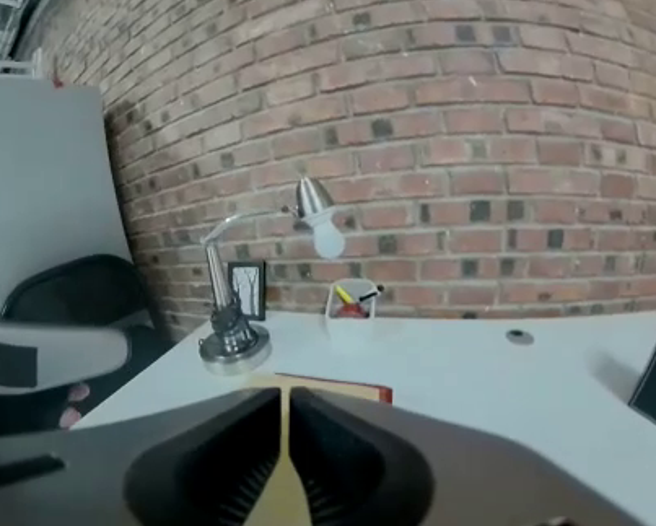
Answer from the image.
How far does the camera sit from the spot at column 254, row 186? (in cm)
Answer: 54
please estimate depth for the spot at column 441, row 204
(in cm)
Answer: 47
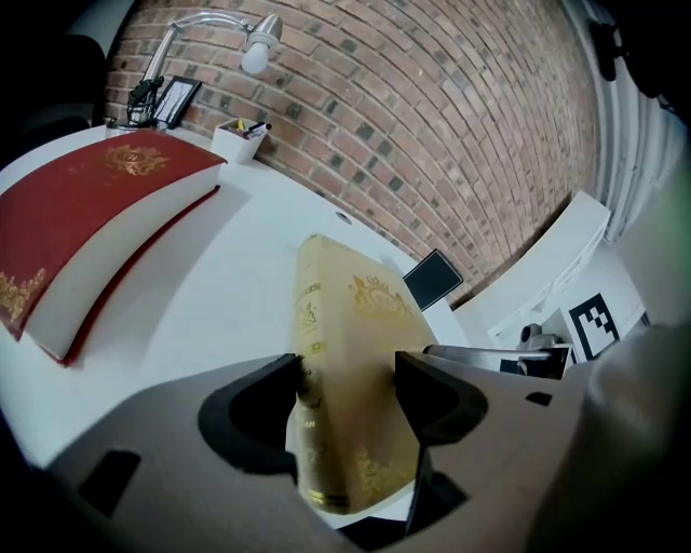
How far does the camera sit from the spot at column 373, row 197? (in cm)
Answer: 50
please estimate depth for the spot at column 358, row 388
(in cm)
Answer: 8
